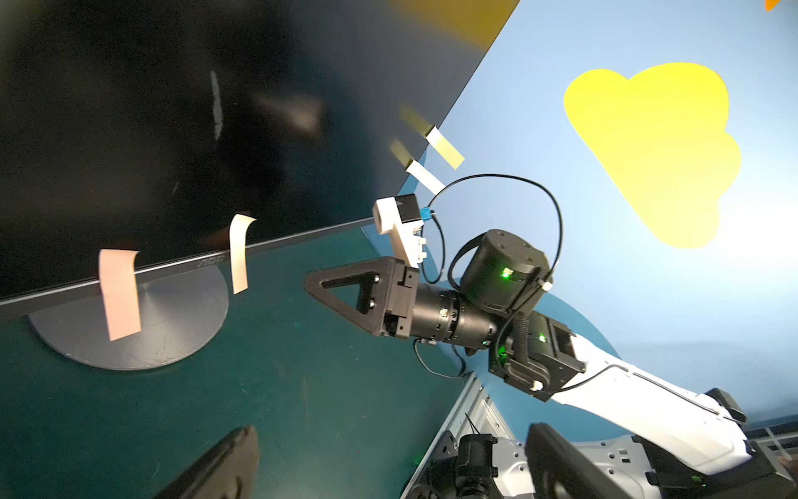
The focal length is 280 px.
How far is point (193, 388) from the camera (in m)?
0.359
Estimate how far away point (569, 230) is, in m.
0.587
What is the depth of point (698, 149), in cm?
46.1
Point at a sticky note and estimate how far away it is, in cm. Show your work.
Pixel: (117, 277)
Edge pixels: (117, 250), (121, 337)
Apparent size = sqrt((121 - 117)^2 + (337 - 250)^2) = 87 px
True size: about 6.5 cm
Depth = focal length * true size / apparent size = 280 * 6.5 / 87 = 20.9 cm
